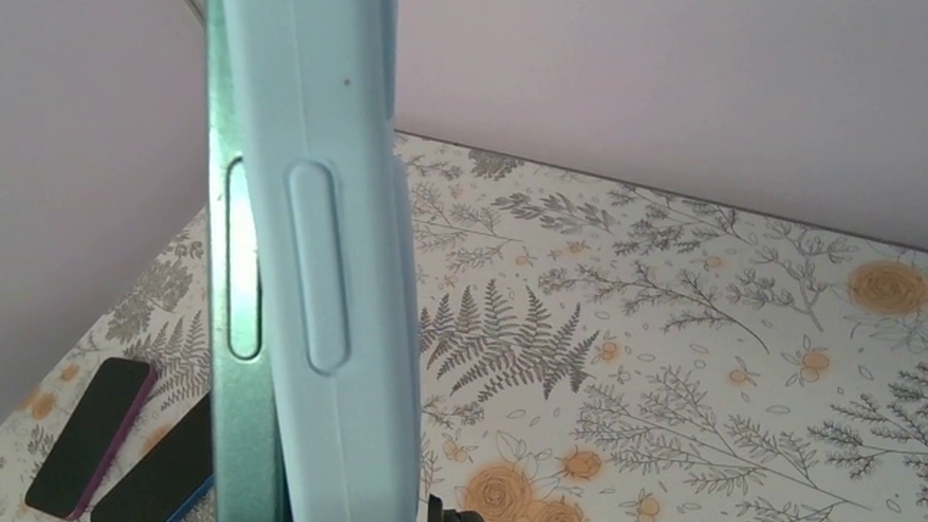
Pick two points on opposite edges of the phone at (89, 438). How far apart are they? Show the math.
Real span ≈ 14.5 cm
Endpoints: (48, 512), (134, 360)
Span in the image = √((134 - 48)² + (512 - 360)²) = 175 px
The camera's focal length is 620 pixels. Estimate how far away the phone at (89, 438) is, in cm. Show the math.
Distance from the camera = focal length × real span / span in the image = 620 × 14.5 / 175 = 51.4 cm
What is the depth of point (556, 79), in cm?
45.4
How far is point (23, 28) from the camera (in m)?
0.556
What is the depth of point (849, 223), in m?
0.397
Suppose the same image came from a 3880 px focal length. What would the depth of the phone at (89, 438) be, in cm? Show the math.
Distance from the camera = focal length × real span / span in the image = 3880 × 14.5 / 175 = 321.5 cm
